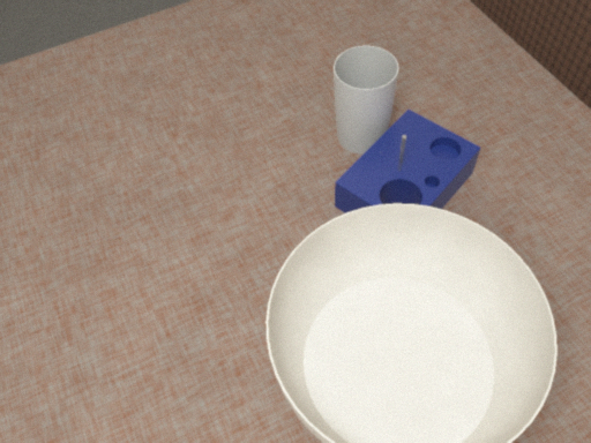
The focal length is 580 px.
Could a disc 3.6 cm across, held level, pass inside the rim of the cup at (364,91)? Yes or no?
Yes.
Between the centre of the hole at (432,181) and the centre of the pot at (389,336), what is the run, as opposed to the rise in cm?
About 20.3 cm.
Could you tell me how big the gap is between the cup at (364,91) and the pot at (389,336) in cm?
About 15.3 cm.
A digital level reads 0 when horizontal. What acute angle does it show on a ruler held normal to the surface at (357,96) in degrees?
About 1°.
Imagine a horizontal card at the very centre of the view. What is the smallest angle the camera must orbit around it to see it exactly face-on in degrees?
About 34°.
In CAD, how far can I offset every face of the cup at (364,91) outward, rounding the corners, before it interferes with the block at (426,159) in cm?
About 0.9 cm.
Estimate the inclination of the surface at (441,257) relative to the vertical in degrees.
About 20°.
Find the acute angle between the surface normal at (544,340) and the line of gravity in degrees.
About 85°.
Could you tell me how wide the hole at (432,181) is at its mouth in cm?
About 1.7 cm.
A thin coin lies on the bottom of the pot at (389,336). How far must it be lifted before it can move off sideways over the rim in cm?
About 10.0 cm.
